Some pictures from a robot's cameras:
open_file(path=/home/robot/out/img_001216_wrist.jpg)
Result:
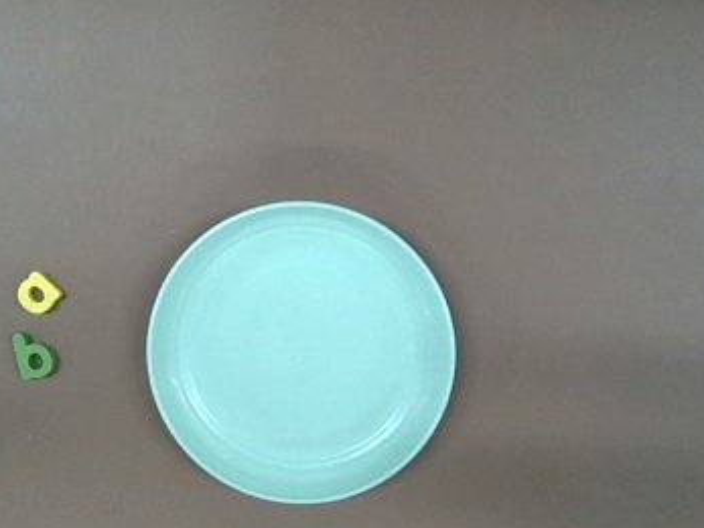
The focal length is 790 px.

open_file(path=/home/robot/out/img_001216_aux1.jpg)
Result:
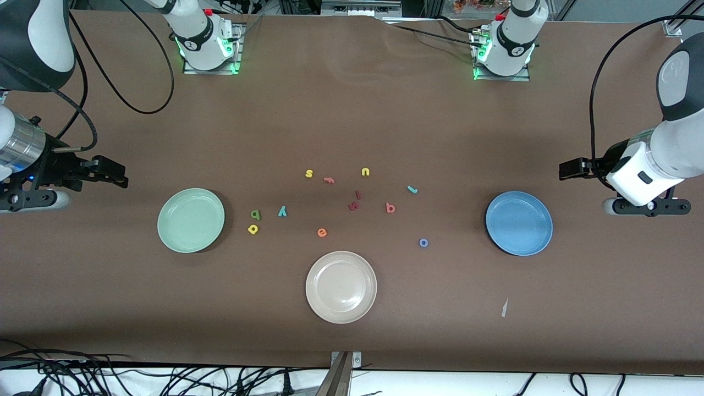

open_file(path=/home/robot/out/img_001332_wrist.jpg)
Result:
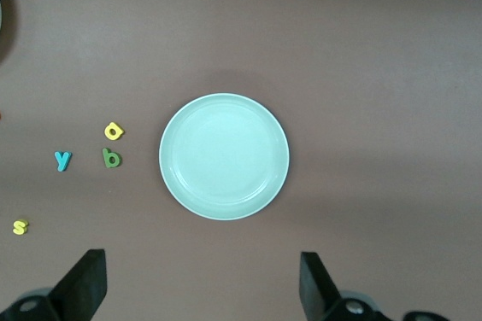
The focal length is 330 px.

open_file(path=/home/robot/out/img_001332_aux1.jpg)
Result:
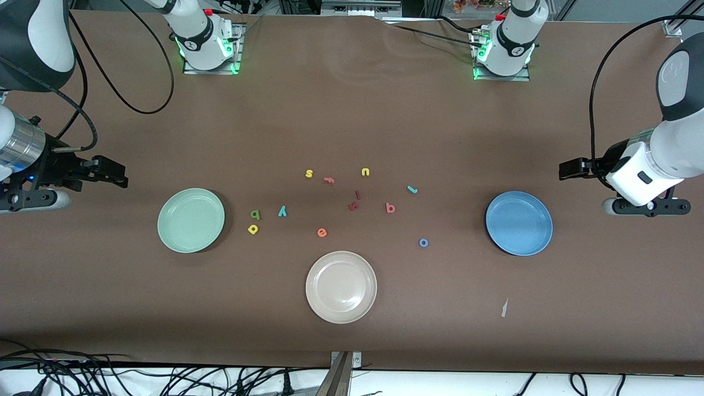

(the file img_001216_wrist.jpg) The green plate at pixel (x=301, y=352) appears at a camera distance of 53 cm.
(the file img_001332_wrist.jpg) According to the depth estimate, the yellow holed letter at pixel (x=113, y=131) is 54 cm from the camera.
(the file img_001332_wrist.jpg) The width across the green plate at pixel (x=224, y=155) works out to 20 cm.
